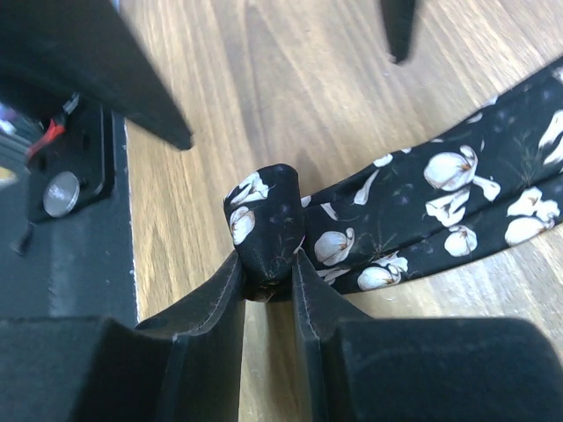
The spot at pixel (x=488, y=92) lies at roughly 15.0 cm from the camera.
The distance separating the spot at pixel (x=468, y=94) and the spot at pixel (x=488, y=92) is roughly 0.8 cm.
As far as I can tell, the spot at pixel (x=468, y=94) is 15.3 cm from the camera.
The distance between the lens and the spot at pixel (x=310, y=316) is 8.0 cm.
